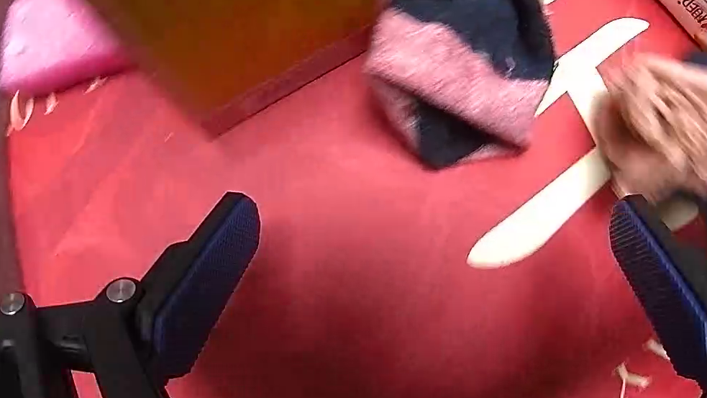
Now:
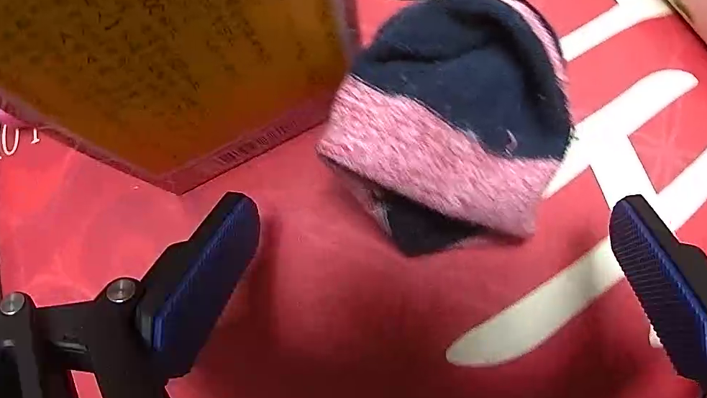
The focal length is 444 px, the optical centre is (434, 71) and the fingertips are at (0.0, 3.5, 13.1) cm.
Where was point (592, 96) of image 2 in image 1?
[564, 37]
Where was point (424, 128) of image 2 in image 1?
[451, 49]
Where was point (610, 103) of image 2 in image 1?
[581, 43]
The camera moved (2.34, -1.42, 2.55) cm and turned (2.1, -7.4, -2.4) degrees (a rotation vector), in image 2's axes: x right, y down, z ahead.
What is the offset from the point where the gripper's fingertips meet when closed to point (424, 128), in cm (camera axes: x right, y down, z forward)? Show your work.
Same point in image 1: (451, 49)
Lens distortion: small
Without the rotation = (451, 49) rotated by (-2.1, 7.4, 2.4) degrees = (510, 67)
Shift in x = 510 − 424 = 86 px
Pixels from centre = 510 − 434 = 76 px
Depth = (focal length × move right − pixels from centre × move ahead) / shift = (444 × 2.34 − 76 × 2.55) / 86 = (1038.96 − 193.8) / 86 = 845.16 / 86 = 9.8 cm
Right of the camera = (x − centre x) × depth / focal length = (424 − 434) × 9.8 / 444 = -0.2 cm
Down from the camera = (y − centre y) × depth / focal length = (128 − 71) × 9.8 / 444 = 1.3 cm
Offset = (right, down, depth) − fingertips = (-0.2, 1.3, 9.8) − (0.0, 3.5, 13.1) = (-0.2, -2.2, -3.3) cm
Between the fingers? no
